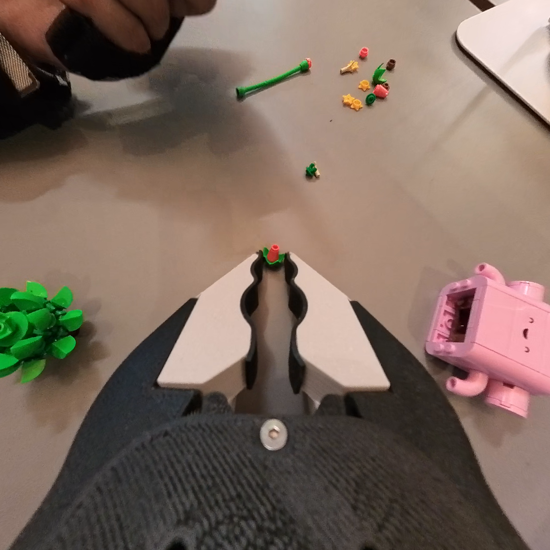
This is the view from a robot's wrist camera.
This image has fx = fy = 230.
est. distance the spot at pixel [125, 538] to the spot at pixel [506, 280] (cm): 22.6
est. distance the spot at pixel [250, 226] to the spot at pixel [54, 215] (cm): 13.3
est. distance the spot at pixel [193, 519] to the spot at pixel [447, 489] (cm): 4.6
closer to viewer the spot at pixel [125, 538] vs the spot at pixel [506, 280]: spot at pixel [125, 538]
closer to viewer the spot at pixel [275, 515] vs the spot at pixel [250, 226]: spot at pixel [275, 515]
